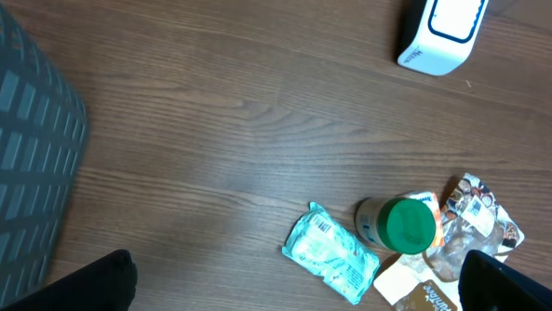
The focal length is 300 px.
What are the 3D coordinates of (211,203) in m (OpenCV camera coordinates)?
(-0.083, 0.062, 0.391)

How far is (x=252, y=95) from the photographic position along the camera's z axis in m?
0.419

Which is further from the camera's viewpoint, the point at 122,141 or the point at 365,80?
the point at 365,80

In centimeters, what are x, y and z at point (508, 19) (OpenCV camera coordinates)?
(41.2, -24.1, 52.4)

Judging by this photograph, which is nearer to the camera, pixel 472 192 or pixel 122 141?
pixel 122 141

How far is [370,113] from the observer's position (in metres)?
0.450

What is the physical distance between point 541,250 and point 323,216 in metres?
0.390

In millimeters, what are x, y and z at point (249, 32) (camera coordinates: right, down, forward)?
(-37, -174, 430)

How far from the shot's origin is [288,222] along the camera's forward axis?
406 mm

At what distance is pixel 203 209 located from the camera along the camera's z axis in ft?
1.274

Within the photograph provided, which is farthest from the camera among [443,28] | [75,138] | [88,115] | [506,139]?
[506,139]

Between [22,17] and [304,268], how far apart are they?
0.474 m

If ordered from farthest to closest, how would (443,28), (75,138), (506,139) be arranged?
(506,139) → (443,28) → (75,138)

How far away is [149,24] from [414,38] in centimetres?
36.1

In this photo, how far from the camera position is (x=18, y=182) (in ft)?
0.806

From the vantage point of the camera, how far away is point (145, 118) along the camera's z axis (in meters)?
0.389

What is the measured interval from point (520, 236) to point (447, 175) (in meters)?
0.153

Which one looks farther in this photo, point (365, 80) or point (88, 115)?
point (365, 80)

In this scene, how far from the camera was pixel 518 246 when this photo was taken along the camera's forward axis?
46.9cm

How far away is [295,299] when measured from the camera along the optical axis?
0.395 m

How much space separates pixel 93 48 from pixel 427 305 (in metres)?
0.560

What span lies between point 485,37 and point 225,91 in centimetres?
45.4

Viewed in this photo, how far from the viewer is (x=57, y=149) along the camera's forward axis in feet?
0.985
